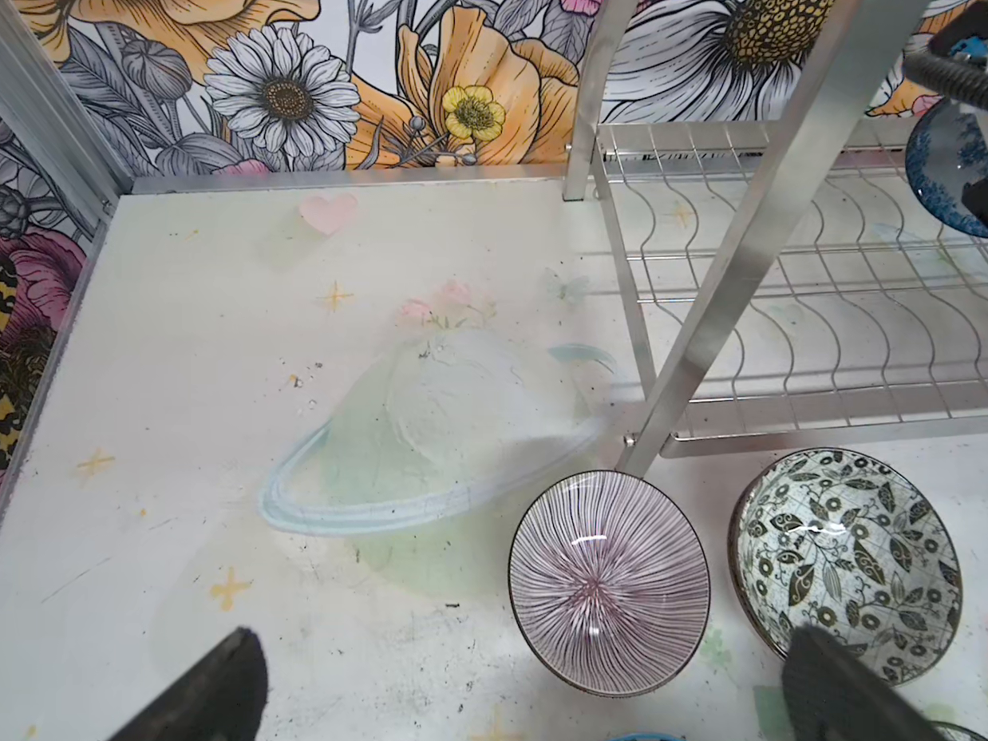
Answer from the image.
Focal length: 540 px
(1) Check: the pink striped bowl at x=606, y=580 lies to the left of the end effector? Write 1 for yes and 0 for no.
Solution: 0
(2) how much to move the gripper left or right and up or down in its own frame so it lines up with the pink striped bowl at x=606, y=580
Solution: Move 2.1in right and 7.3in down.
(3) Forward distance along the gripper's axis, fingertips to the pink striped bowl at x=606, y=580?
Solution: Around 7.3in forward.
